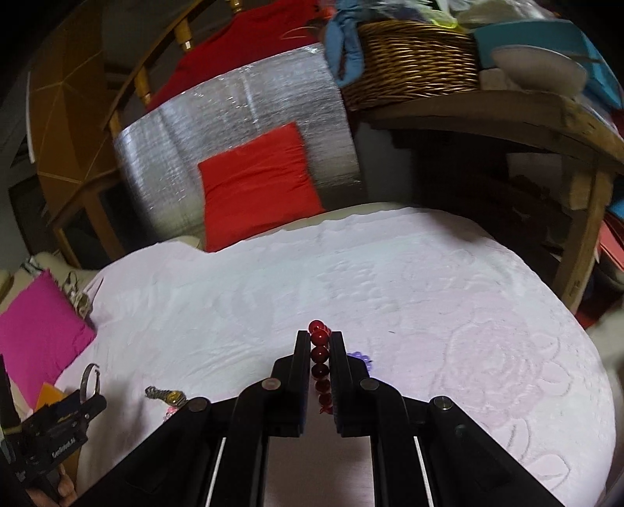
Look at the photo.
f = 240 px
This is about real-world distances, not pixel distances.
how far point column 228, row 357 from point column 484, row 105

48.5 centimeters.

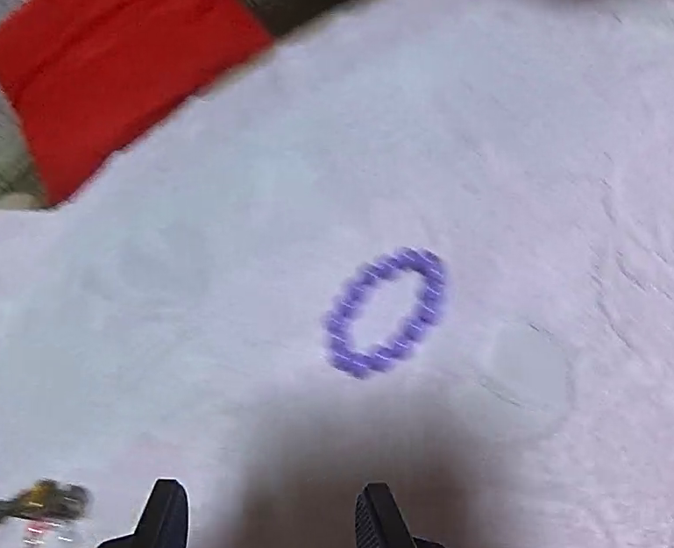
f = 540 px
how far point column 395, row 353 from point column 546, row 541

9.7 centimeters.

